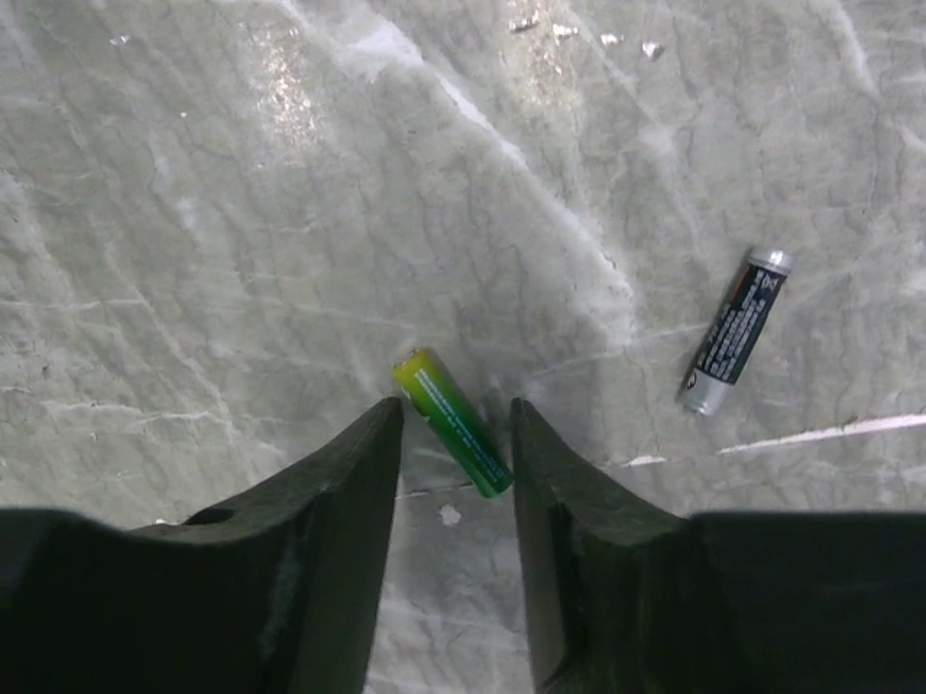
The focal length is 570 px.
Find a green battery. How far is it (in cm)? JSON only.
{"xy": [423, 376], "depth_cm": 14.4}
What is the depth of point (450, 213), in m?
0.137
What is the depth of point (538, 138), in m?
0.131
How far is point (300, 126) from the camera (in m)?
0.132
